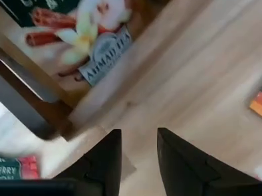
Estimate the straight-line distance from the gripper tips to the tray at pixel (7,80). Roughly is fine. around 7 centimeters
